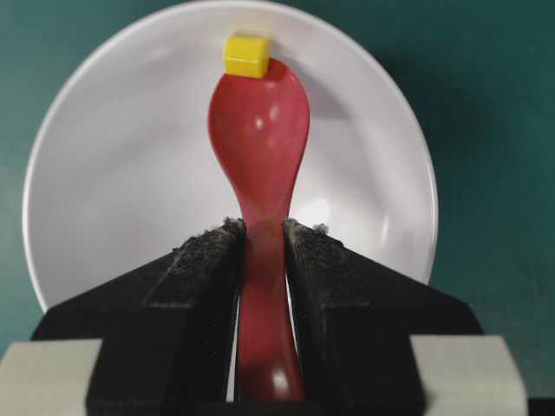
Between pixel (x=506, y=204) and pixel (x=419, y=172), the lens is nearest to pixel (x=419, y=172).
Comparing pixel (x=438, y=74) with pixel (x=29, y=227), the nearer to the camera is pixel (x=29, y=227).
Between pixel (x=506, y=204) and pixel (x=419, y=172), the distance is 72 mm.
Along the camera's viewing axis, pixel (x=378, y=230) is 226 mm out.
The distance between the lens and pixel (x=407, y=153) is 206 mm.
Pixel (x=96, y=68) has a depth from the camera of 220 mm.
